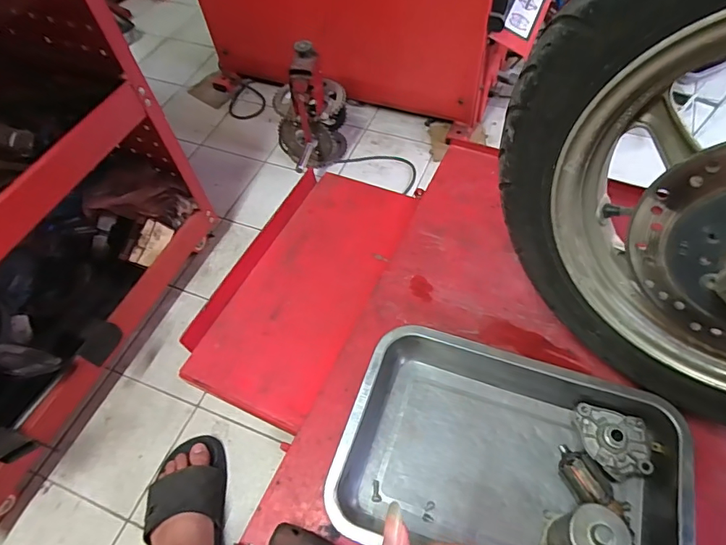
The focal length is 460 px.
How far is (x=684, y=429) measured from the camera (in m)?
0.42

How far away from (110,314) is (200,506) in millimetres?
384

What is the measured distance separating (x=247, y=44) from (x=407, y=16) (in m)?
0.48

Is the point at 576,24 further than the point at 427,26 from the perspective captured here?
No

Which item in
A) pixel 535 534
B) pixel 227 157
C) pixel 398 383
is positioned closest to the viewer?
pixel 535 534

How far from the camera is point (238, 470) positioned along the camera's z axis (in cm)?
81.2

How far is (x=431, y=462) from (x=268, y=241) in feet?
1.18

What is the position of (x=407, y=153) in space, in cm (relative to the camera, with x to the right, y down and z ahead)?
(11.5, -30.1, 116.8)

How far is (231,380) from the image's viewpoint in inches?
21.48

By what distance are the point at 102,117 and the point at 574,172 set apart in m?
0.65

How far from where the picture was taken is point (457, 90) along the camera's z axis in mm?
1094

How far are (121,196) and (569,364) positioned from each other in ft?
2.72

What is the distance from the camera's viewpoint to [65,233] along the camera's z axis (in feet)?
3.11

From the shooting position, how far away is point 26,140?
0.72 m

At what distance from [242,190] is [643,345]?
0.95m

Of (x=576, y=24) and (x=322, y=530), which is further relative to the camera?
(x=322, y=530)

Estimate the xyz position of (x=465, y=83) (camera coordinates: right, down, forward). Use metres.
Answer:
(0.239, -0.437, 1.064)

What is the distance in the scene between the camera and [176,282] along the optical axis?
102.5 centimetres

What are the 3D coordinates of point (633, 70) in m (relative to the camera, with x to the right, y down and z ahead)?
(0.185, -0.137, 0.308)

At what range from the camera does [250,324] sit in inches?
23.00

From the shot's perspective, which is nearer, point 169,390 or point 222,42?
point 169,390

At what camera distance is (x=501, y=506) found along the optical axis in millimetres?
439

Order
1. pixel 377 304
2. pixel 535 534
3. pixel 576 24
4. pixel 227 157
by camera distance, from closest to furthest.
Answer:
pixel 576 24 → pixel 535 534 → pixel 377 304 → pixel 227 157
